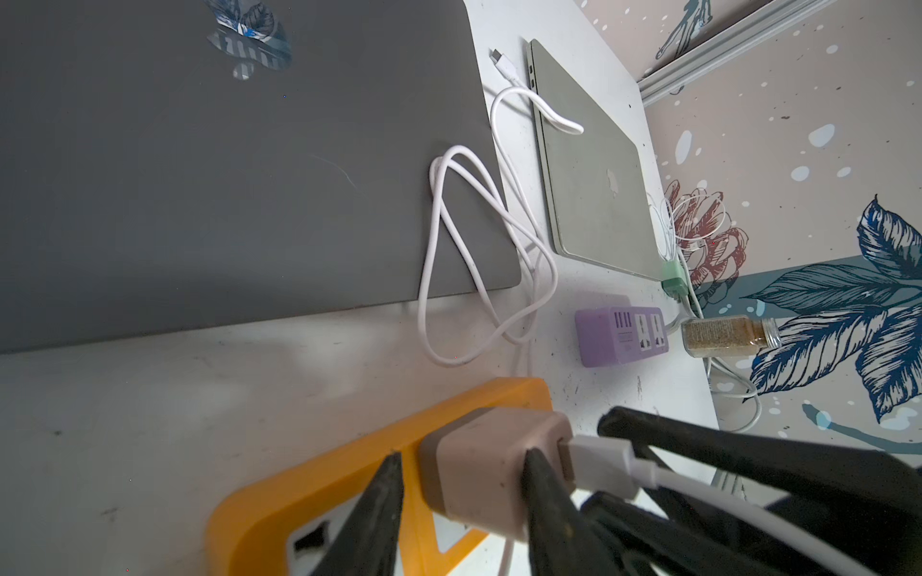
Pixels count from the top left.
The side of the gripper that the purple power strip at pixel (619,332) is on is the right.
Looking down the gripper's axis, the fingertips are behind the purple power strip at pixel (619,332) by 17.0 cm.
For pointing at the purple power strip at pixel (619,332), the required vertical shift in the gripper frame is down.
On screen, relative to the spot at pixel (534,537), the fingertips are higher.
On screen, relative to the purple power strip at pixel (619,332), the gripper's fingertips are lower.
